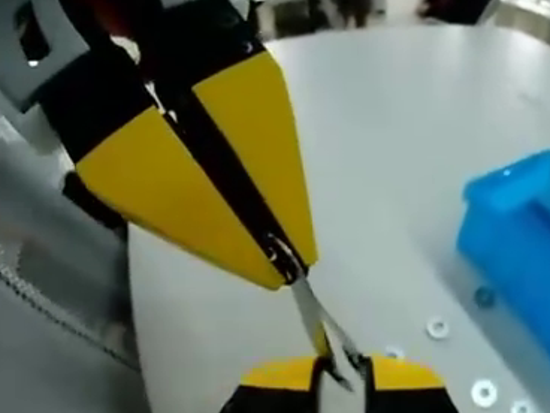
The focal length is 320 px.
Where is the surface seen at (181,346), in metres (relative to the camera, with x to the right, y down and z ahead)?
(-0.064, 0.089, 0.186)

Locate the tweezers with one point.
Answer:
(319, 319)

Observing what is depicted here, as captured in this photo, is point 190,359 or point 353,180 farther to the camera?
point 353,180

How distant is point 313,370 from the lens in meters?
0.087

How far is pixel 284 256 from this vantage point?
0.241ft

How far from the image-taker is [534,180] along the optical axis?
0.197m

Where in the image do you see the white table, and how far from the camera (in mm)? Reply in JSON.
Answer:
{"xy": [353, 115], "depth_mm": 358}

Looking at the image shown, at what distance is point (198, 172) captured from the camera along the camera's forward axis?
0.066m

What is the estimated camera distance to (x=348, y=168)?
0.943ft

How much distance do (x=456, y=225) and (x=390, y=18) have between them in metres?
4.066

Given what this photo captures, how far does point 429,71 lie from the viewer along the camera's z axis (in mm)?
447

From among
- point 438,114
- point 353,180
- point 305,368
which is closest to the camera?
point 305,368

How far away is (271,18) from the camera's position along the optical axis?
2.456 metres

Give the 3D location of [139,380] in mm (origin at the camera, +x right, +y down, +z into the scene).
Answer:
(-99, 118, 182)

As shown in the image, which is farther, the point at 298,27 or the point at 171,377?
the point at 298,27

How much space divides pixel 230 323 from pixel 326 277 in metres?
0.071

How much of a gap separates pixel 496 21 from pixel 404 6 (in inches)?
47.39

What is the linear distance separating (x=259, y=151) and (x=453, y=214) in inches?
8.46

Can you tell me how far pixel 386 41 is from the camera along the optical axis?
589mm
